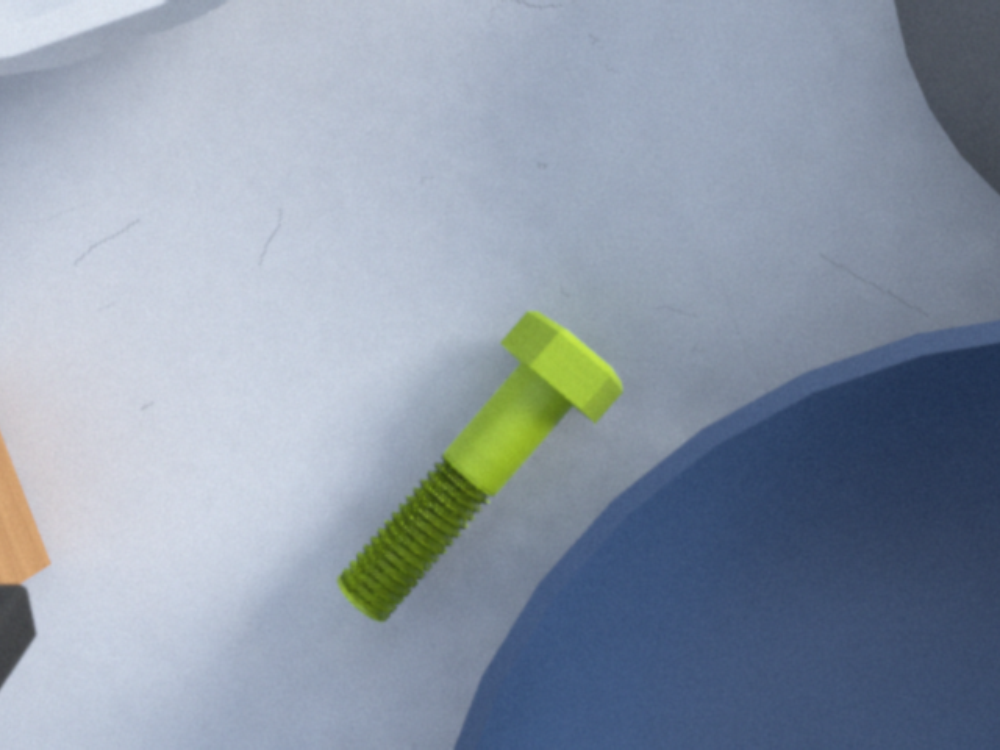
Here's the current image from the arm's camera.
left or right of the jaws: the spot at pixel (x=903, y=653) right
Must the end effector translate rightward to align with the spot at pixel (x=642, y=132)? yes
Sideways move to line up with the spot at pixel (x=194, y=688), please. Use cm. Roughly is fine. left: 5cm
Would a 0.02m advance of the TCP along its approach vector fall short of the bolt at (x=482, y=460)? yes
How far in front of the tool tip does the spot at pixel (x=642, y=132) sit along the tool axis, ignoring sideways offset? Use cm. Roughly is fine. ~8cm
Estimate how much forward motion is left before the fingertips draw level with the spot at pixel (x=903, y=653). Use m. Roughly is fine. ~0.05m
